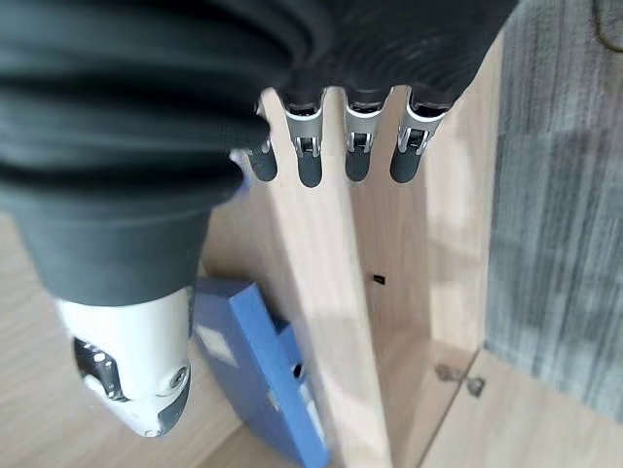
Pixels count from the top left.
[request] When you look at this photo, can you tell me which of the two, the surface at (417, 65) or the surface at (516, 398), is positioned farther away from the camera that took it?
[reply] the surface at (516, 398)
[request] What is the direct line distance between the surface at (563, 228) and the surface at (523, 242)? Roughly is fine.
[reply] roughly 7 cm
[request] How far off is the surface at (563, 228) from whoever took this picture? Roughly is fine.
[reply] roughly 56 cm
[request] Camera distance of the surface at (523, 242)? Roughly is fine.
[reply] roughly 61 cm
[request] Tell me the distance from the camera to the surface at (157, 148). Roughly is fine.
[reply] roughly 5 cm
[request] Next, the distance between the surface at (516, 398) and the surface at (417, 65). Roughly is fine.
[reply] roughly 78 cm
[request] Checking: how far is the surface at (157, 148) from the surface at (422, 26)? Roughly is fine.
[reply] roughly 6 cm
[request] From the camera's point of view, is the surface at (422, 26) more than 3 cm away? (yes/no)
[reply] yes
